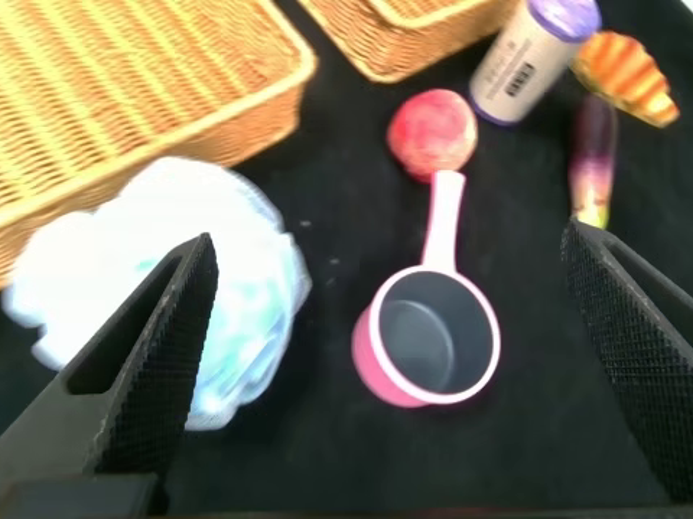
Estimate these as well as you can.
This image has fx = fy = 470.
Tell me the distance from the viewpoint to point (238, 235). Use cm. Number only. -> 23.1
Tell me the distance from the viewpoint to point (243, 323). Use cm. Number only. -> 22.4
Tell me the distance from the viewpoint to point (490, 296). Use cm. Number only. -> 37.7
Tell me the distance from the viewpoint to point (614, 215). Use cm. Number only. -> 45.4
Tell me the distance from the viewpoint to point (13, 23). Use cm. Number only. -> 34.7
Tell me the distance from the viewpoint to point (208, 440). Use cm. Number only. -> 28.0
